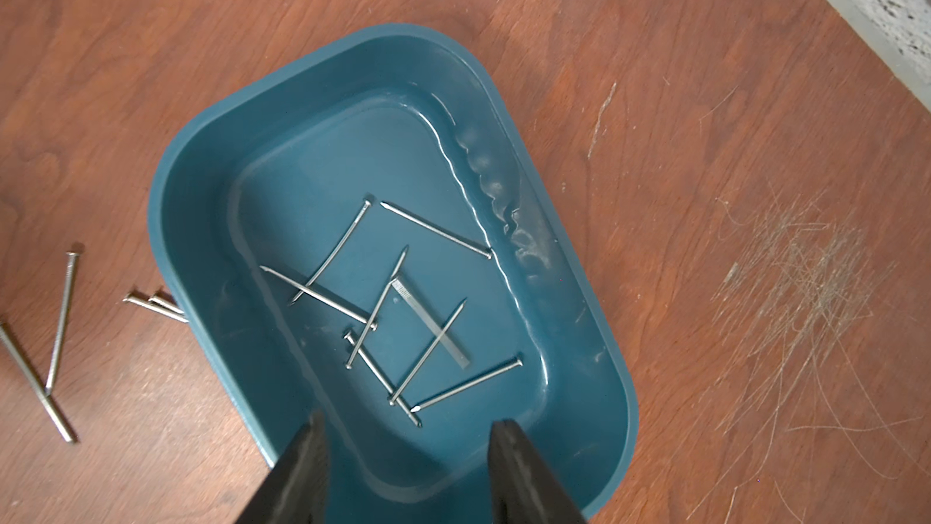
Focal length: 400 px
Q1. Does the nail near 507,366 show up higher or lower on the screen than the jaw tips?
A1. Higher

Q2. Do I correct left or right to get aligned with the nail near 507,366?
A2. Right

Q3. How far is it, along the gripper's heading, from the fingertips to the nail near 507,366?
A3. 5.1 in

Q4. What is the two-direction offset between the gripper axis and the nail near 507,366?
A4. Right 2.3 in, down 4.1 in

